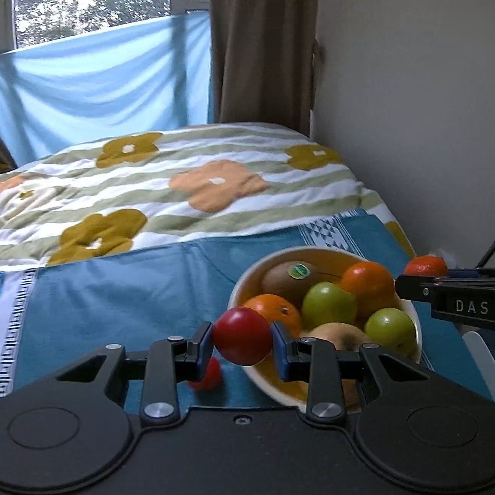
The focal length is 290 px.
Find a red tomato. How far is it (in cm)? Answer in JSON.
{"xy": [242, 337], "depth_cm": 13.3}
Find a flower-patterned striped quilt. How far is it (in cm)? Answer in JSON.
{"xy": [107, 196], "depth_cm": 78.3}
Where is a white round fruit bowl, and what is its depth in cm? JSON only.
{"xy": [331, 260], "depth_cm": 32.8}
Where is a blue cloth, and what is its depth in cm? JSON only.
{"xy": [132, 78], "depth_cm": 113.9}
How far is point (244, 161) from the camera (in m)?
0.936
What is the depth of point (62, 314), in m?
0.286
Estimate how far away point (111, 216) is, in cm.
70.8
